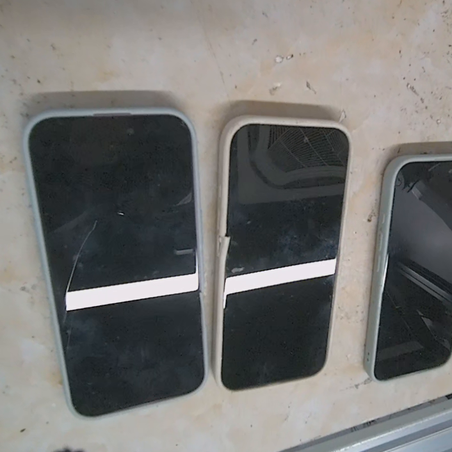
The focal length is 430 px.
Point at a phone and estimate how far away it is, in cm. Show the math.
Location: (109, 161)
Endpoints: (107, 110), (129, 408)
Size in the image = √((129 − 107)² + (408 − 110)²) = 299 px
Real size ≈ 14.6 cm
Distance from the camera = focal length × real size / size in the image = 430 × 14.6 / 299 = 21.0 cm
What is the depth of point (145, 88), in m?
0.20
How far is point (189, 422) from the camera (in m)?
0.26
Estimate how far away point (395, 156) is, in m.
0.26
